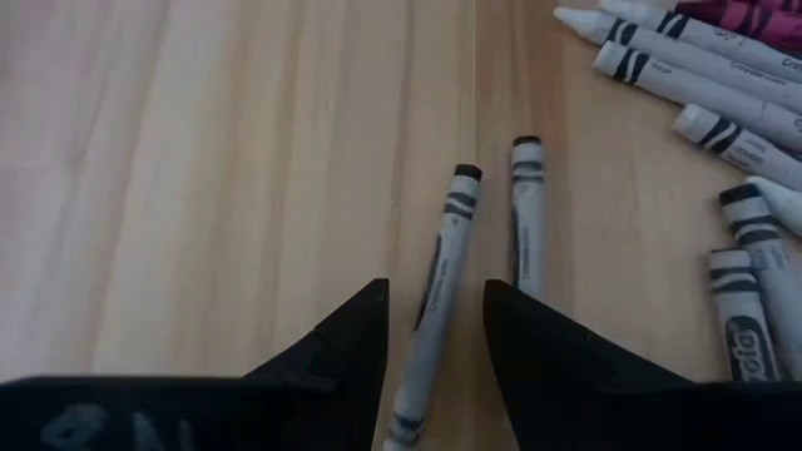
Prompt: If a tracker's offset is estimated x minus true x (rightward positive), and it put the estimate on the silvery-grey crayon @ 410,405 when the truth was the silvery crayon @ 719,137, is the offset positive or negative?
Response: negative

Prompt: From the camera's view, the space between the grey crayon @ 733,279 and the silvery-grey crayon @ 410,405 lies on which side of the silvery-grey crayon @ 410,405, left or right?
Response: right

Prompt: As the camera sees it, are both 'the gripper isn't left of the grey crayon @ 733,279' and 'the grey crayon @ 733,279 isn't right of the gripper' true?
Response: no

